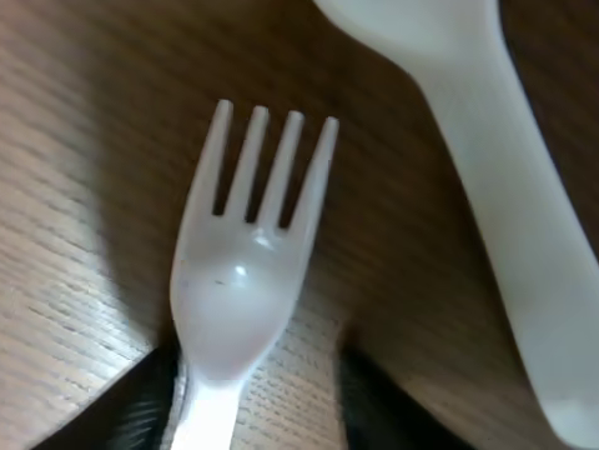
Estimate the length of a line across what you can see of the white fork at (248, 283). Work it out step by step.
Actual size ~ 2.6 cm
Opposite edges: (172, 266), (298, 295)
Size in the image = sqrt((298 - 172)**2 + (295 - 266)**2) = 129 px
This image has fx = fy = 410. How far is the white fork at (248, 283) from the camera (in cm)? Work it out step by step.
Depth = focal length * actual size / size in the image = 410 * 2.6 / 129 = 8.3 cm
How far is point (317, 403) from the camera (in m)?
0.099
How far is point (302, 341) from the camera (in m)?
0.091
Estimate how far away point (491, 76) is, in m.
0.066
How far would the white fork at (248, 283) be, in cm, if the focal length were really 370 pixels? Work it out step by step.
Depth = focal length * actual size / size in the image = 370 * 2.6 / 129 = 7.5 cm
